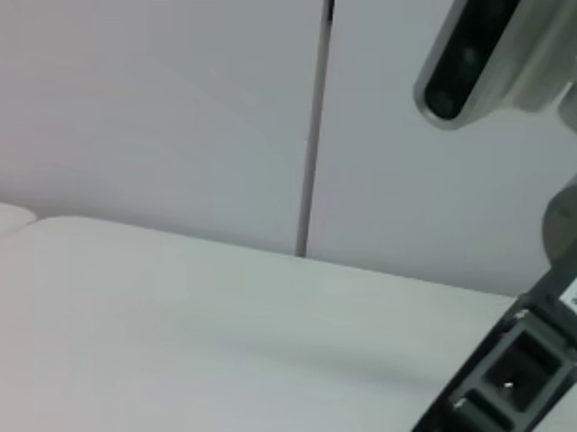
Prompt: depth of the spot at 203,248 relative to the spot at 226,355, how much more
Report lengths in mm.
Response: Roughly 179 millimetres.

Prompt: Estimate the true distance between the spot at 254,0 and the spot at 427,269. Report lengths in mm.
Response: Roughly 212 millimetres.

Prompt: Is the gap between the camera and the spot at 220,66 smaller than 1000 millimetres?
Response: Yes.

Prompt: How far apart are the spot at 247,370 and the spot at 220,66 in real space, point to point? Report lengths in mm.
Response: Roughly 257 millimetres.

